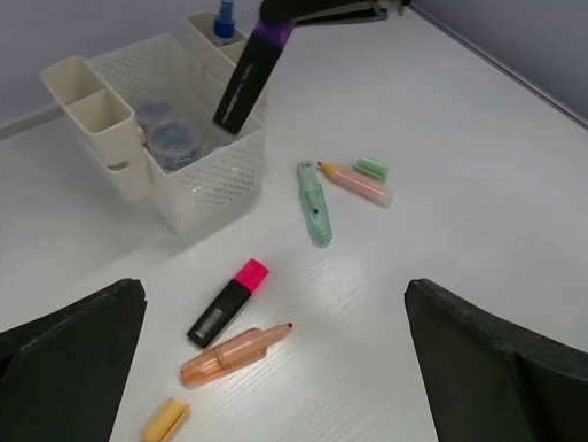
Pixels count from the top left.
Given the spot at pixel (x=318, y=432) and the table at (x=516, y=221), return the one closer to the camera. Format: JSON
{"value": "spot at pixel (x=318, y=432)"}

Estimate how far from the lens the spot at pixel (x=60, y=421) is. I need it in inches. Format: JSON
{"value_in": 3.8}

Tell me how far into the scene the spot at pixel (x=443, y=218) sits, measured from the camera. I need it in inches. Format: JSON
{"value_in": 21.7}

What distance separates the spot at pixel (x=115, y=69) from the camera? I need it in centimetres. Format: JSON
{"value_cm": 52.9}

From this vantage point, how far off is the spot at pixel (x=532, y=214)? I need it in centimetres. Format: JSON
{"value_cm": 57.2}

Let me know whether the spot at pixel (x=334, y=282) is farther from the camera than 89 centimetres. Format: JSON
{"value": false}

